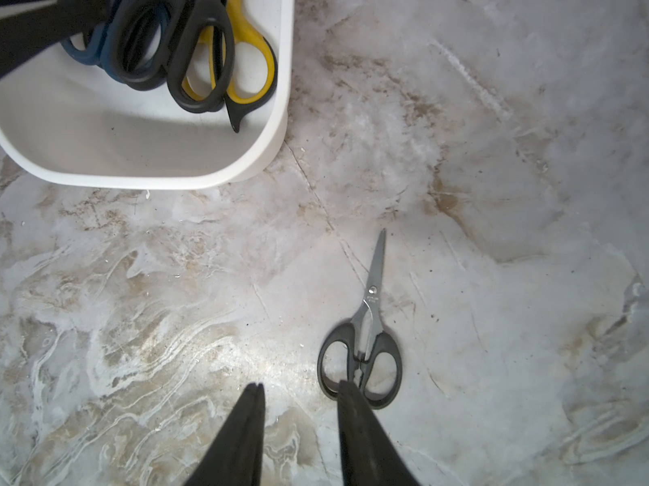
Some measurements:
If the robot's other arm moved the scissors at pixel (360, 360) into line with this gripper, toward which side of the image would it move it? left
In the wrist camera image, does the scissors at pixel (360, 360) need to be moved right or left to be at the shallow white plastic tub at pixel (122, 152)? left
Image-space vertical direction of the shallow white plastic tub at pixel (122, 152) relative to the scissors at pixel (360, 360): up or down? up
